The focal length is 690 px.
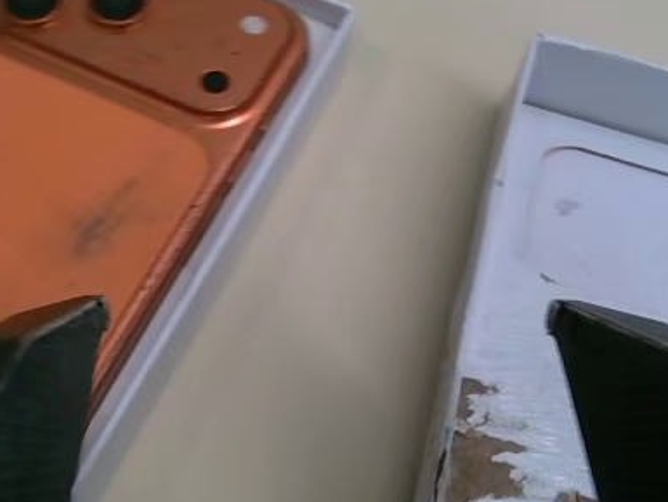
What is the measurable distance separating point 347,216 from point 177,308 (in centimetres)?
5.3

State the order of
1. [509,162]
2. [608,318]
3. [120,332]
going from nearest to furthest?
[608,318] < [120,332] < [509,162]

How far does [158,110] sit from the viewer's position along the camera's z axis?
0.563 feet

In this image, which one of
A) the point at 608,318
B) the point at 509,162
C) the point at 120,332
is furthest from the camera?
the point at 509,162

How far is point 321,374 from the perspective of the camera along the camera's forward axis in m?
0.166

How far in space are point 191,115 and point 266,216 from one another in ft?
0.111

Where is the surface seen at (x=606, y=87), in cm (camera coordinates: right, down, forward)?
(7.8, -4.7, 20.4)

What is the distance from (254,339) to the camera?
0.556 feet

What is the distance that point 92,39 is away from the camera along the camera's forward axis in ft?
0.592

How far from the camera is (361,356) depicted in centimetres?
16.9

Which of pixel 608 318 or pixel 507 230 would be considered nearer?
pixel 608 318

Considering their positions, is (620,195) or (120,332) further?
(620,195)

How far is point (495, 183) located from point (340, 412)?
67mm

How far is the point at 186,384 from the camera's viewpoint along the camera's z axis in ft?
0.531

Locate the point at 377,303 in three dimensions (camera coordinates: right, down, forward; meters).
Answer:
(0.011, 0.013, 0.177)

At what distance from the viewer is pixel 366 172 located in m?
0.195

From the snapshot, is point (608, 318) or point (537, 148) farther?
point (537, 148)

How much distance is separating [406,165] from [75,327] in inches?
5.05

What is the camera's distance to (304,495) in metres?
0.152

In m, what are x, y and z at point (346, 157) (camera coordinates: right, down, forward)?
(0.003, -0.027, 0.197)

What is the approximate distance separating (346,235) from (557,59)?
0.080 meters

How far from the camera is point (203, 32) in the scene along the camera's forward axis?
0.185m

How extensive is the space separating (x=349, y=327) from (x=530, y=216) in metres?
0.059
